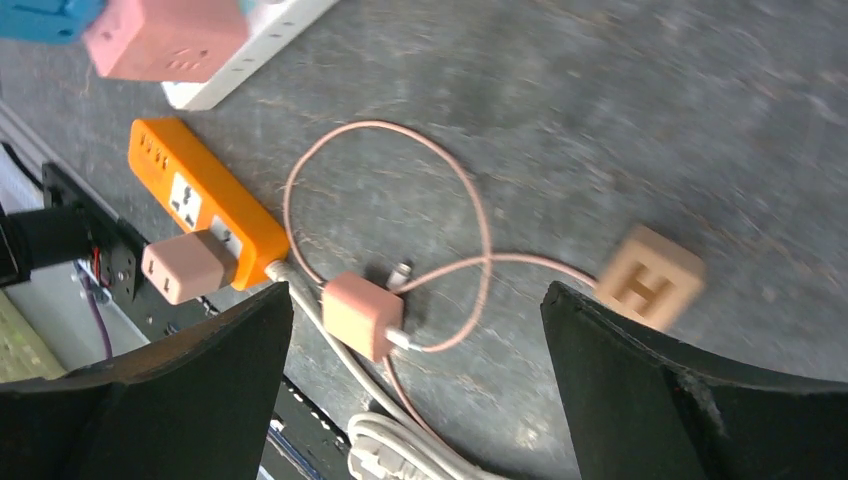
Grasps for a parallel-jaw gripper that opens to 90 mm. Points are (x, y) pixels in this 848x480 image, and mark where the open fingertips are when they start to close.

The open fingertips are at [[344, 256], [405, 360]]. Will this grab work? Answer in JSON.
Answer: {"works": true}

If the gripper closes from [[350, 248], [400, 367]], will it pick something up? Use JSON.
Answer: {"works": true}

